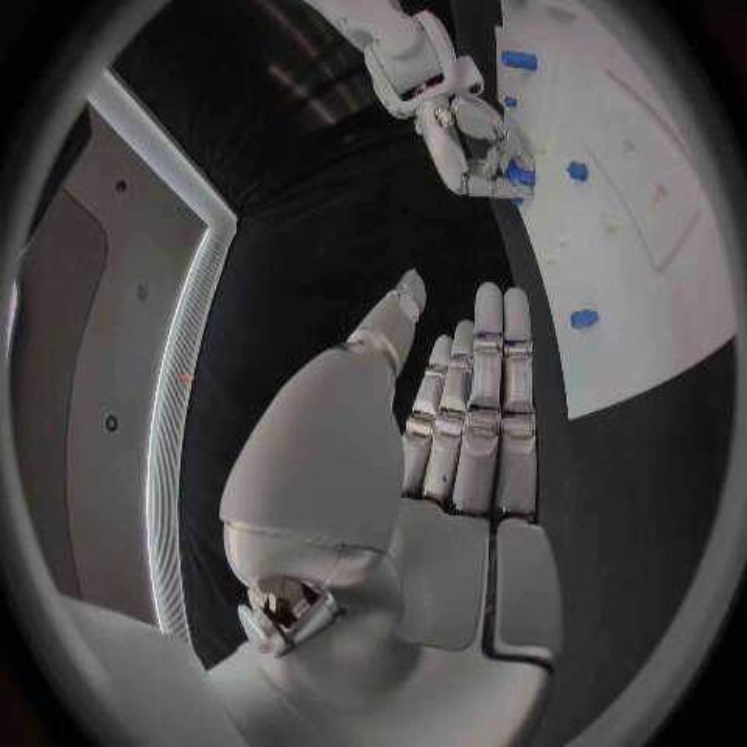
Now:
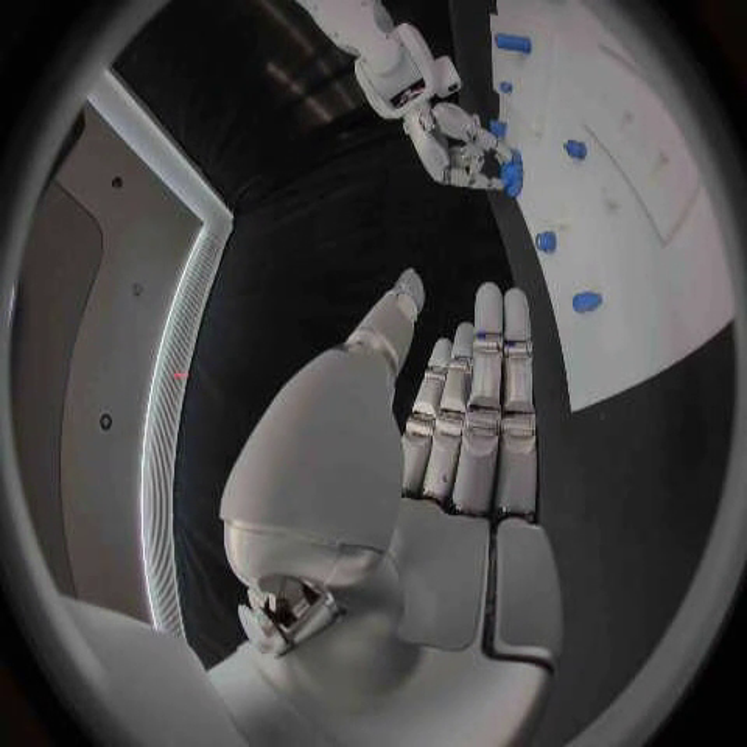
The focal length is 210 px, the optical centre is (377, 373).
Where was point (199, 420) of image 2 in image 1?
[203, 422]
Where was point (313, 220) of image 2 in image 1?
[317, 223]
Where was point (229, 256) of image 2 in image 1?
[233, 258]
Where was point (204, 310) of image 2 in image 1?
[208, 312]
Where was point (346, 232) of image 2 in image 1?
[349, 236]
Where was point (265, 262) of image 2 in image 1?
[269, 265]
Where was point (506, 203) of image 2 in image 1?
[508, 211]
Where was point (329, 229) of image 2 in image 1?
[332, 233]
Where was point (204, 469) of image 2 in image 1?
[208, 469]
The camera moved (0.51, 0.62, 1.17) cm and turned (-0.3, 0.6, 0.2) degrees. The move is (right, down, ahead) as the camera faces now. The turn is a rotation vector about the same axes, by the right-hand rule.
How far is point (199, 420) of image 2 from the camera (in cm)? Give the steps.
Match in image 1: (203, 422)
Lens distortion: too large to triangulate
Estimated depth ≈ 95.2 cm
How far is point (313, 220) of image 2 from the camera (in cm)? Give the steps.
Match in image 1: (317, 223)
Lens distortion: too large to triangulate
Estimated depth ≈ 105.1 cm
